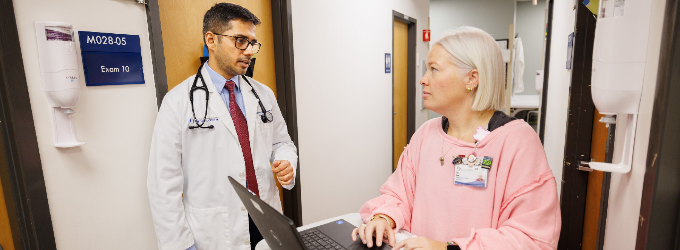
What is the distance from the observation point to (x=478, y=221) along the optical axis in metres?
1.07

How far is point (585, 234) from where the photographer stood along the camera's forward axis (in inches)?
78.8

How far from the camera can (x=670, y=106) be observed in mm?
665

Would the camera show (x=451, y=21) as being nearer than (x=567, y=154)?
No

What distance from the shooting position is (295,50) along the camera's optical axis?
240 cm

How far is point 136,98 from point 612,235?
71.9 inches

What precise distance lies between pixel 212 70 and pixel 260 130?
35cm

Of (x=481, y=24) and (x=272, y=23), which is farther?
(x=481, y=24)

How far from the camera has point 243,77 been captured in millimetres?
1693

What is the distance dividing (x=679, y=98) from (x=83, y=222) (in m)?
1.83

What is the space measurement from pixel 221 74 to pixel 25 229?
88 cm

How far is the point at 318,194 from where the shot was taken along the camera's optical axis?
2752 mm

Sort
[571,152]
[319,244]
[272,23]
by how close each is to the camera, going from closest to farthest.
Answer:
[319,244] < [571,152] < [272,23]

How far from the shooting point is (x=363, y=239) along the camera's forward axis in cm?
105

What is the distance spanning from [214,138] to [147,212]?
46 cm

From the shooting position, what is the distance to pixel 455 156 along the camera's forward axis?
1114 millimetres

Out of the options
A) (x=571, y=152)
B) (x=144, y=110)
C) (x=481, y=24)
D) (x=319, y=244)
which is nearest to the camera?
(x=319, y=244)

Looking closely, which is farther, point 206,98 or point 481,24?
point 481,24

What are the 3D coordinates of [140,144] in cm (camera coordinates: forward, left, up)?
(149, 86, -8)

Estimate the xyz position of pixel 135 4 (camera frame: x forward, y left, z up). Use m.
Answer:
(1.45, 0.86, 0.50)

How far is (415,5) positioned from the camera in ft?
14.6

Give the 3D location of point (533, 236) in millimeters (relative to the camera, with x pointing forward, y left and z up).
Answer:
(942, -525, -303)

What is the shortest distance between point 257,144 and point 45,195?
0.78 metres
